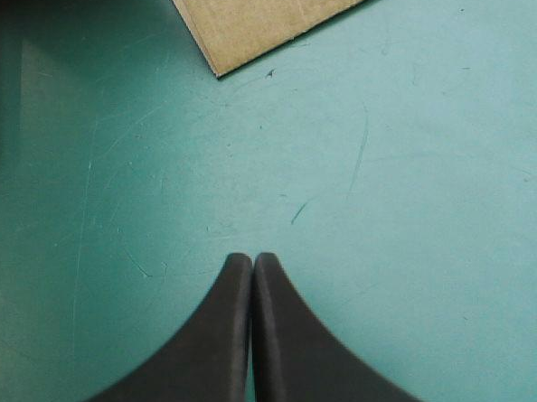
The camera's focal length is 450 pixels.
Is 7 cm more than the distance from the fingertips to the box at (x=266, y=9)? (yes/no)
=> No.
